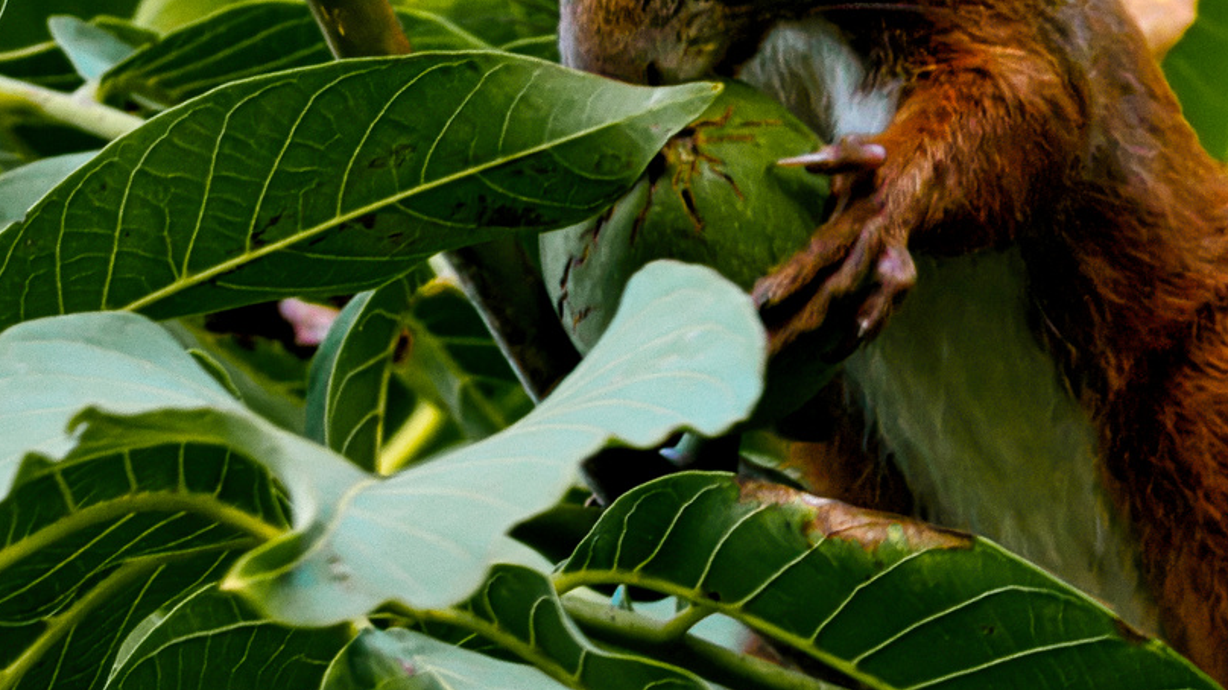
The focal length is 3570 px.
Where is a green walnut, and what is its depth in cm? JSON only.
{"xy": [705, 228], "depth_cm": 41.6}
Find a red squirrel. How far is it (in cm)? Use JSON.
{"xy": [939, 107], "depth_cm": 51.6}
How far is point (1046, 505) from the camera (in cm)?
54.5
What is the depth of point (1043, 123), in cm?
52.8
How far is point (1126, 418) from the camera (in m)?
0.539
